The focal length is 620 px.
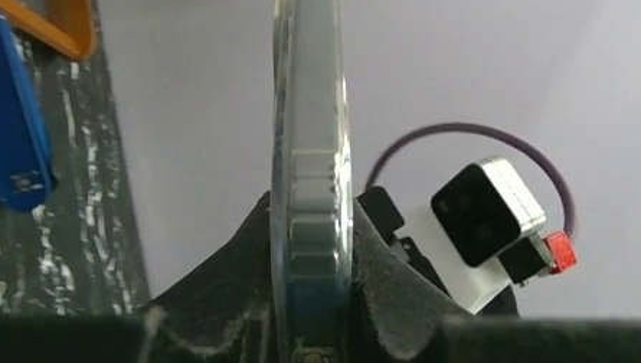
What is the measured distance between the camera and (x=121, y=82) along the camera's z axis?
2.629 feet

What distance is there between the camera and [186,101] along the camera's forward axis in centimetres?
81.0

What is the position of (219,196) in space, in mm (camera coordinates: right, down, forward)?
(-130, 18, 812)

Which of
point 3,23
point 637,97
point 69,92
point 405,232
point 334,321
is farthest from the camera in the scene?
point 637,97

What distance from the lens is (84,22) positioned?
0.611 m

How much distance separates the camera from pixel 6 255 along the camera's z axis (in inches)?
18.27

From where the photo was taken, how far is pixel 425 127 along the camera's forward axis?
2.653ft

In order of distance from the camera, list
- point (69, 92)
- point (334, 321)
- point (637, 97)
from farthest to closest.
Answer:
point (637, 97) > point (69, 92) > point (334, 321)

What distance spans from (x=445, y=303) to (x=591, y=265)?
0.791 metres

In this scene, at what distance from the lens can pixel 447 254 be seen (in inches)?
12.47

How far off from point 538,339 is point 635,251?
0.860 m

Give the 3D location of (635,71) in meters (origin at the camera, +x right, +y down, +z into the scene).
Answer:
(0.410, -0.143, 0.794)

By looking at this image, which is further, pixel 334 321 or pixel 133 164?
pixel 133 164

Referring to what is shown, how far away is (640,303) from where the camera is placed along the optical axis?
0.798 meters

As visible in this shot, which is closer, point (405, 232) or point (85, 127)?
point (405, 232)

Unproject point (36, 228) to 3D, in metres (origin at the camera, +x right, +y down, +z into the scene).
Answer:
(-0.234, 0.038, 0.518)

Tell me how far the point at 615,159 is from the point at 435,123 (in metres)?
0.234

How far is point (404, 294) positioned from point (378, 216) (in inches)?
8.12

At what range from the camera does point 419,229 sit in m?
0.316

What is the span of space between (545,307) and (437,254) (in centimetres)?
54.5

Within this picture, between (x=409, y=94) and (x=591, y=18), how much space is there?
0.258m

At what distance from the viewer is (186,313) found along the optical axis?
0.259 ft
